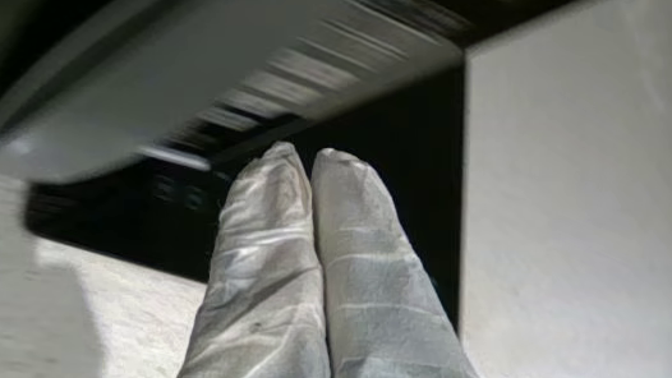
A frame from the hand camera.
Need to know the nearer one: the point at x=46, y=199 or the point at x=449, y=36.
the point at x=449, y=36
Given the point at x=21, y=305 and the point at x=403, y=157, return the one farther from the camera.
the point at x=403, y=157
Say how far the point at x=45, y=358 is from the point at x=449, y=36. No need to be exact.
about 23 cm
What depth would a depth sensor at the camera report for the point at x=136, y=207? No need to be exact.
about 41 cm
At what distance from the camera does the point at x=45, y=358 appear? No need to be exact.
about 37 cm
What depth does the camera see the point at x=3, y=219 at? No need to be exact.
about 37 cm
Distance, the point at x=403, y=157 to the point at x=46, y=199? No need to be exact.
about 26 cm
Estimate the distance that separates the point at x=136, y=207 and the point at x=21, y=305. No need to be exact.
about 8 cm
